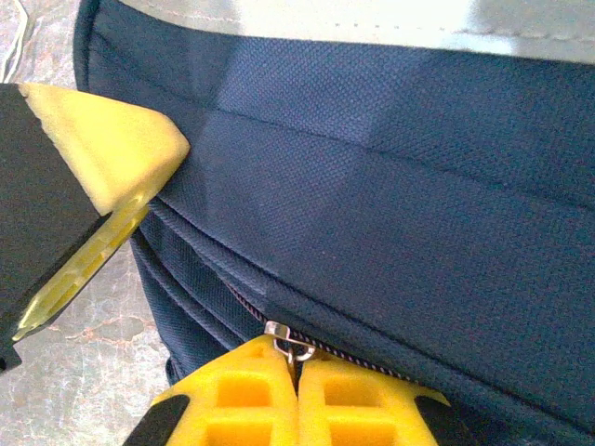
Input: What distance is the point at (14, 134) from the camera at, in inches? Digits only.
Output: 3
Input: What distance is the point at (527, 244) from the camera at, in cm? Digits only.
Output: 6
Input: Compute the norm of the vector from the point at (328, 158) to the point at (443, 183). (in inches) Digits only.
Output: 1
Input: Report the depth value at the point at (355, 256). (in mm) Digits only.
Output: 77
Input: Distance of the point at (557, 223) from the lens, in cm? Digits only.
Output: 6
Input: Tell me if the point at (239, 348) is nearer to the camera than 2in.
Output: No.
